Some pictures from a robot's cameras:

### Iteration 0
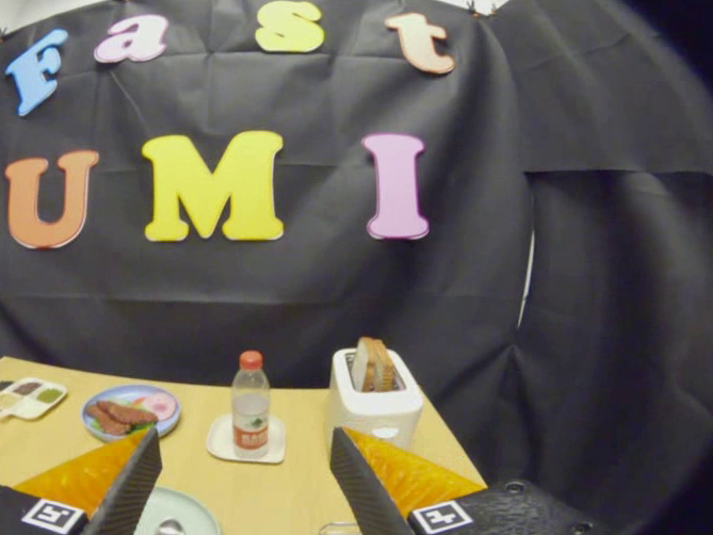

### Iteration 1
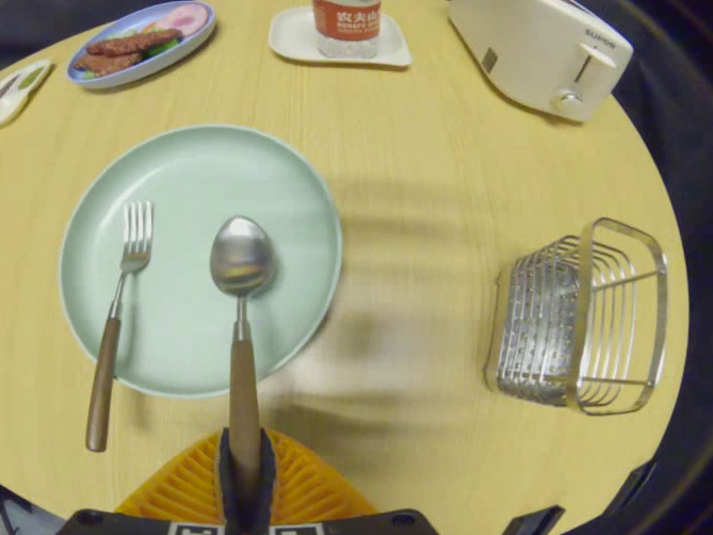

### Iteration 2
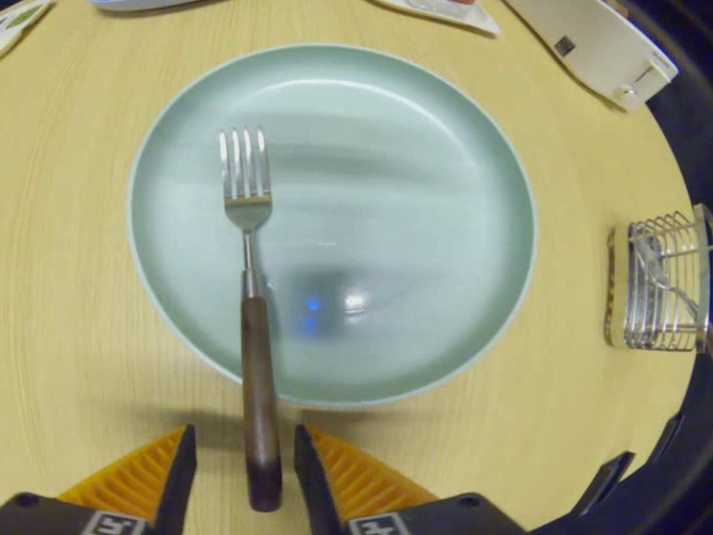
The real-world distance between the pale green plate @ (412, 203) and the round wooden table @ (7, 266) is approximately 0.249 metres.
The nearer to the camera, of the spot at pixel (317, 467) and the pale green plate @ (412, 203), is the spot at pixel (317, 467).
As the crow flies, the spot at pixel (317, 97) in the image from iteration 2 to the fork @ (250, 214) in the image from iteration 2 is 0.095 metres.
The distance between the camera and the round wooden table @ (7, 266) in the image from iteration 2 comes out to 0.128 metres.
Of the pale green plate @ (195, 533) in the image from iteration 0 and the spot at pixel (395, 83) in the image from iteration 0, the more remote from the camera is the spot at pixel (395, 83) in the image from iteration 0.
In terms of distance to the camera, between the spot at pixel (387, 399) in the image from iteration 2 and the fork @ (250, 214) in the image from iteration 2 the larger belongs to the fork @ (250, 214) in the image from iteration 2.
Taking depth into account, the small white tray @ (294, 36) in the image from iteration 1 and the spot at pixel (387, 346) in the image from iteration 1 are 0.368 metres apart.
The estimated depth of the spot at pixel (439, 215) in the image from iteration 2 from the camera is 0.185 metres.
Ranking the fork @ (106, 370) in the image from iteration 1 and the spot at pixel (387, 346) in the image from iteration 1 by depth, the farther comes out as the spot at pixel (387, 346) in the image from iteration 1.
